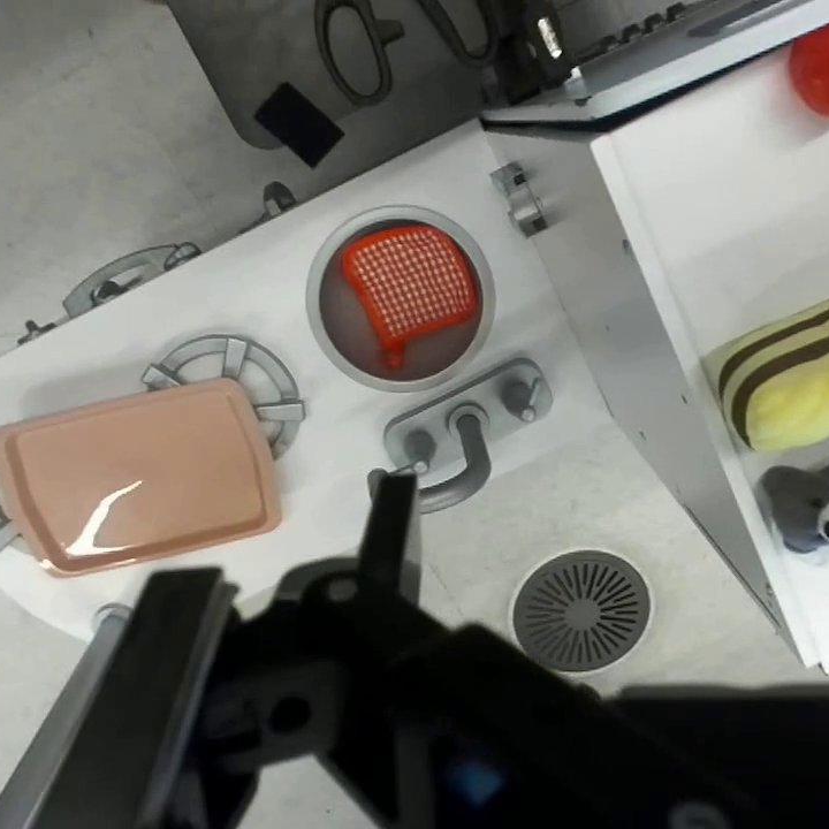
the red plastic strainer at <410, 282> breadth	10.6 cm
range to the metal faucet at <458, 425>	74.7 cm
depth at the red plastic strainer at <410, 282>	75.9 cm
